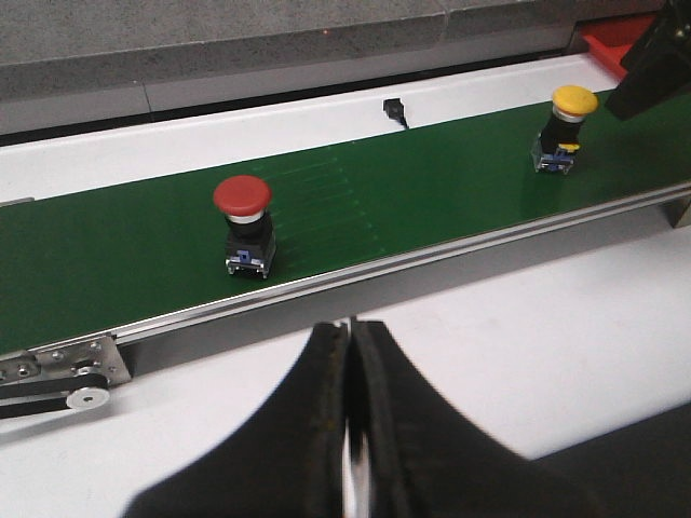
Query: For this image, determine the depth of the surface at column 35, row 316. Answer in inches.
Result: 14.7 inches.
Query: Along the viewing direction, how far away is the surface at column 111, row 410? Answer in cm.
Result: 40.1 centimeters.
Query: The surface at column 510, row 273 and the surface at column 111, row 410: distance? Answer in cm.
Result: 35.7 centimeters.
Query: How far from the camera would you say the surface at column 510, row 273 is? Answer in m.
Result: 0.499 meters.
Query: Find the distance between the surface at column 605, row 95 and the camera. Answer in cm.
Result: 57.4 centimeters.
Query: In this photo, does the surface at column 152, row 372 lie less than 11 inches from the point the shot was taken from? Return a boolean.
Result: False
